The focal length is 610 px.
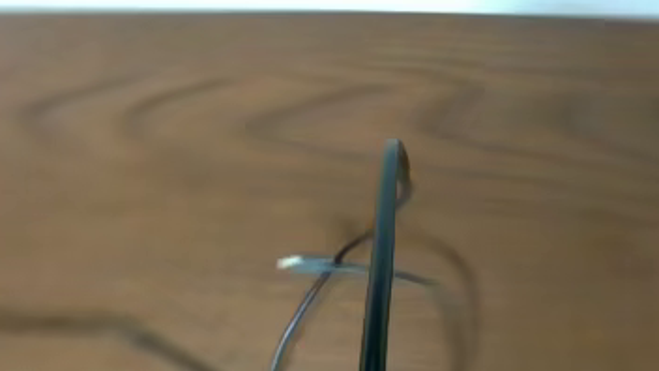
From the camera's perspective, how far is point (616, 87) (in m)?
0.439

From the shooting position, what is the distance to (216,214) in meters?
0.463

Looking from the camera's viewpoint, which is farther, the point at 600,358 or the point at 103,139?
the point at 103,139

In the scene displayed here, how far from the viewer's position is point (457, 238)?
1.386 ft

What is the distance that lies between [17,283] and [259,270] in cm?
19.3

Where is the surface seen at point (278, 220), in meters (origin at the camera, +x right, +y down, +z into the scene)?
(-0.037, 0.026, 0.452)

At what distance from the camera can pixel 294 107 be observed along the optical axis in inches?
18.93

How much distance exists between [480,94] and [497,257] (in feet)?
0.411

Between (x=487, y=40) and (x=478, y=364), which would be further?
(x=487, y=40)

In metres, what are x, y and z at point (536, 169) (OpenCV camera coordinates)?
(0.148, -0.011, 0.429)

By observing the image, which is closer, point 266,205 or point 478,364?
point 478,364

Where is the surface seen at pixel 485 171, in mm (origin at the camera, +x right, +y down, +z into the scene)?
(113, -10, 435)

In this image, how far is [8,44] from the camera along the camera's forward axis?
553 mm

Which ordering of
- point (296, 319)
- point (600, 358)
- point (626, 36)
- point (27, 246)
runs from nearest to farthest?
point (600, 358) → point (296, 319) → point (626, 36) → point (27, 246)

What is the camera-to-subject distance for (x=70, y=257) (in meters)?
0.473

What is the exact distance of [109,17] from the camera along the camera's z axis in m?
0.543

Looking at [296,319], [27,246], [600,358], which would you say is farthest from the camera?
[27,246]

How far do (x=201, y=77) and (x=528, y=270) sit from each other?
297 millimetres

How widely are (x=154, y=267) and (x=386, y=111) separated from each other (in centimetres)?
21.0

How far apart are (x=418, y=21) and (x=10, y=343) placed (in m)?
0.397

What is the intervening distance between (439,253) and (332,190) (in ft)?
0.301

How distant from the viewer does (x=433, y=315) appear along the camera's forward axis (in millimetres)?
408

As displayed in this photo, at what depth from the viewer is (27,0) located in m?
0.556
